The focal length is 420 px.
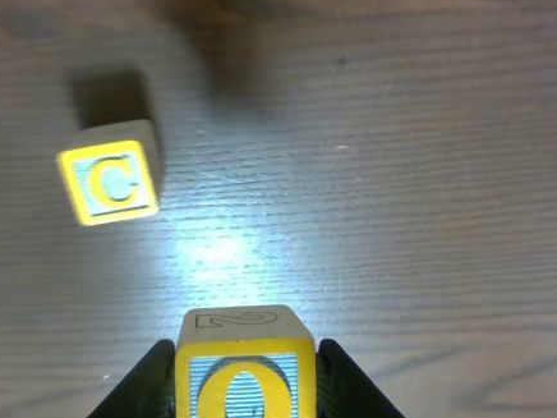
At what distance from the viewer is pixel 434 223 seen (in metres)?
0.209

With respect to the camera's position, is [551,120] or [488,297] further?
[488,297]

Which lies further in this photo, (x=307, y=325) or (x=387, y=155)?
(x=307, y=325)

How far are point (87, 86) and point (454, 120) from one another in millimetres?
155

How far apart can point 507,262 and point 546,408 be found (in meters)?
0.126

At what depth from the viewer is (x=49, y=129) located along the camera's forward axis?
0.163 meters

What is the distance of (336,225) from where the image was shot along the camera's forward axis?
0.202 metres

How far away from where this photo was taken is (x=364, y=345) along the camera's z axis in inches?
9.32

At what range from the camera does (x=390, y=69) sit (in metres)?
0.175

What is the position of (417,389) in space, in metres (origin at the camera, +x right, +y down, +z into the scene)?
(0.083, 0.109, 0.257)

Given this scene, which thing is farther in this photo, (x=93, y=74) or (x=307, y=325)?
(x=307, y=325)

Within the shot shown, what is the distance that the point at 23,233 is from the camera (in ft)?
0.590

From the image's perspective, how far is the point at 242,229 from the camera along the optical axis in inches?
7.69

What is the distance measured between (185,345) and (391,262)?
0.156 meters

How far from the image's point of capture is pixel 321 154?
0.609 feet

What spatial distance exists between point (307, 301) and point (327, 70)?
0.374 feet

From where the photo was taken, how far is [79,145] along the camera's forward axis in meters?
0.144

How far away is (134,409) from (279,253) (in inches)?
5.68

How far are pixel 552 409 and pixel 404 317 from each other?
0.454 feet

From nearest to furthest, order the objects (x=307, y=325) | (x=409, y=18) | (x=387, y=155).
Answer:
(x=409, y=18)
(x=387, y=155)
(x=307, y=325)

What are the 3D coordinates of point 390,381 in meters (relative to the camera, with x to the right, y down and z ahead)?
(0.066, 0.103, 0.251)

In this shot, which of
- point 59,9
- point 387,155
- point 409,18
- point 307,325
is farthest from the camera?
point 307,325

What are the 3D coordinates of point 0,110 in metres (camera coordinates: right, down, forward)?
(-0.112, -0.040, 0.157)
